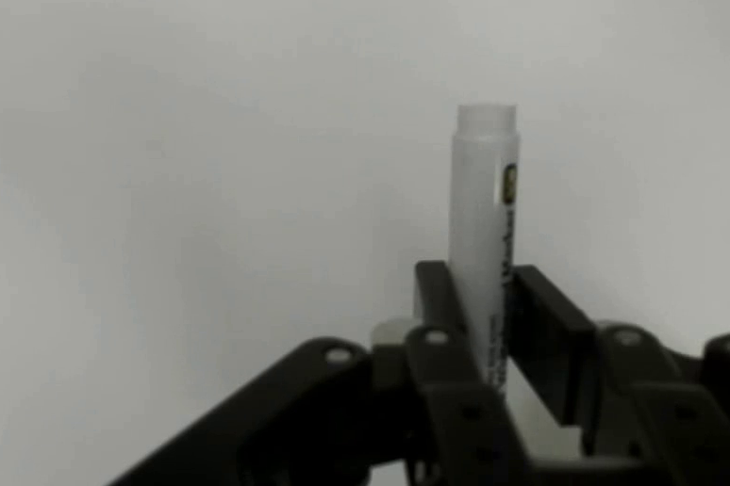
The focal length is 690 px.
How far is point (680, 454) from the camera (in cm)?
9.2
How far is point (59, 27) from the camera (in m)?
0.334
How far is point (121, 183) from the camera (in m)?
0.334
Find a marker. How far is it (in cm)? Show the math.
Location: (483, 198)
Opposite edges: (448, 245), (512, 248)
Size in pixels = √((512 - 448)² + (248 - 245)²) = 64 px
True size ≈ 1.5 cm
Depth = focal length · true size / size in pixels = 690 · 1.5 / 64 = 16.2 cm
